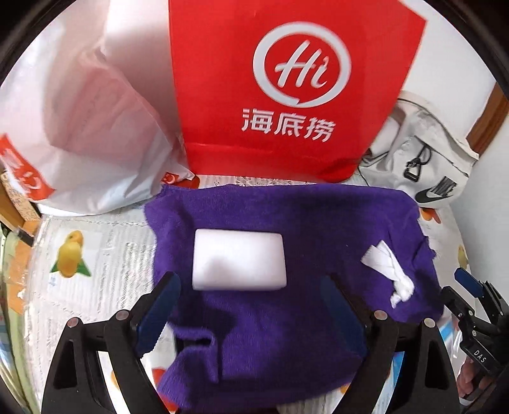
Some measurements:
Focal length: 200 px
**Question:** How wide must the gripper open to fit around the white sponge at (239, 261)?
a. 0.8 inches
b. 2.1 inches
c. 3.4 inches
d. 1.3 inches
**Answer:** b. 2.1 inches

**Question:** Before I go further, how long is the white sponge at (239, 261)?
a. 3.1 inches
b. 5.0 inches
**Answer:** a. 3.1 inches

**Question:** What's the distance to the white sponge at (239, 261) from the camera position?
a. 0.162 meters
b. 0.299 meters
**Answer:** a. 0.162 meters

